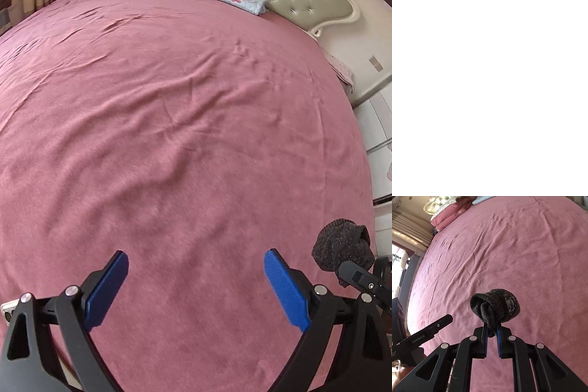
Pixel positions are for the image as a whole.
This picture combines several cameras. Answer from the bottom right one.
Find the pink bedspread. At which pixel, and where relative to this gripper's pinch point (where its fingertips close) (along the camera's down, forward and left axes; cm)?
(522, 256), offset (-16.0, 13.2, -9.7)

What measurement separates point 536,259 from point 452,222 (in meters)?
1.364

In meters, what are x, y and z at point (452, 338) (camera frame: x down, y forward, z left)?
(0.176, 0.315, 0.149)

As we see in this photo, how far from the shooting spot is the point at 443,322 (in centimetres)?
14.9

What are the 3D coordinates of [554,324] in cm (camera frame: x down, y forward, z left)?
(6.8, 16.5, -14.9)

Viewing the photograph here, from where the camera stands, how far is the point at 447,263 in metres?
0.504

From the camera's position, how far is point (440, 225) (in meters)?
1.008

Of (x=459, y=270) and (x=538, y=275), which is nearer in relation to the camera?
(x=538, y=275)

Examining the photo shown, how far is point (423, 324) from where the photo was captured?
1.635 feet

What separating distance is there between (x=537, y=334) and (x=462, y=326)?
0.241m

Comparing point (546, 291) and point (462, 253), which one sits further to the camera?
point (462, 253)

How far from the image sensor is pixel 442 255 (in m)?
0.602

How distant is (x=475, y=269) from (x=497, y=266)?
0.096 metres

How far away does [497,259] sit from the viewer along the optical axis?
1.008 ft

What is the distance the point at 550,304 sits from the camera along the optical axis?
0.607 feet

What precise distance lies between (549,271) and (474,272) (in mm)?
261

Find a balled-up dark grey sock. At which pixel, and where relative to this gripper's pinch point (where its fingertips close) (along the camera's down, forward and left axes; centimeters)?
(495,306), offset (-2.7, -3.2, -0.3)

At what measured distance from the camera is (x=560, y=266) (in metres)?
0.188

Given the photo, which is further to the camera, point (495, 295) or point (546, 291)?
point (546, 291)
